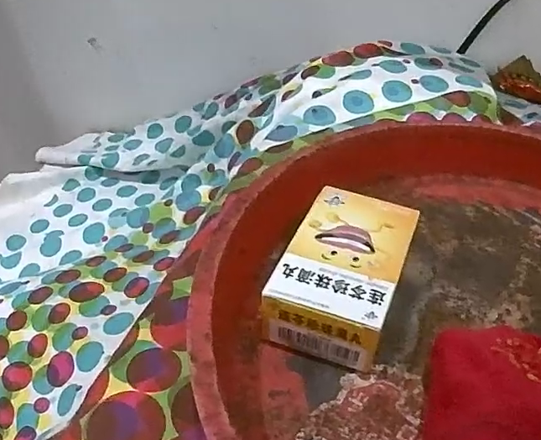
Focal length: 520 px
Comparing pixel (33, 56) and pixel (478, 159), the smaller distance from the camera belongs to pixel (478, 159).
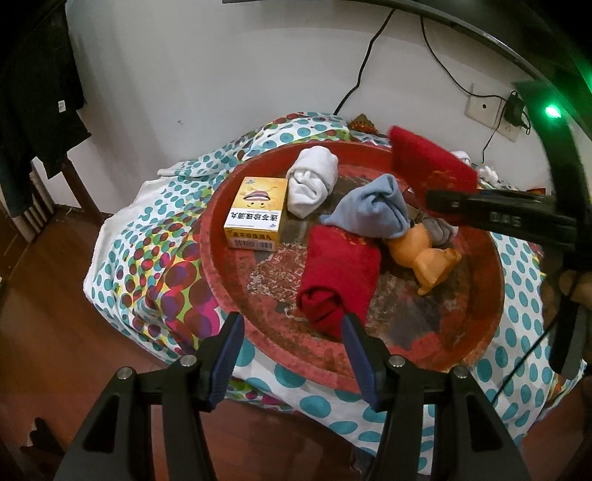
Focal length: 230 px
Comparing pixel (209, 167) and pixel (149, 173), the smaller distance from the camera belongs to pixel (209, 167).
